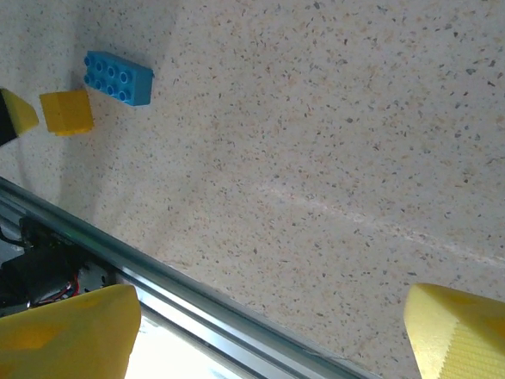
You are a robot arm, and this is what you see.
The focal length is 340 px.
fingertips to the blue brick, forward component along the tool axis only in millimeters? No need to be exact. 219 mm
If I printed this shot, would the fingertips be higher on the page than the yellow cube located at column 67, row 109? no
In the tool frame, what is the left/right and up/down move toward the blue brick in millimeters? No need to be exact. 120 mm left / 19 mm up
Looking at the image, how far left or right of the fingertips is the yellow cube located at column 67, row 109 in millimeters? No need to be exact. 199 mm left
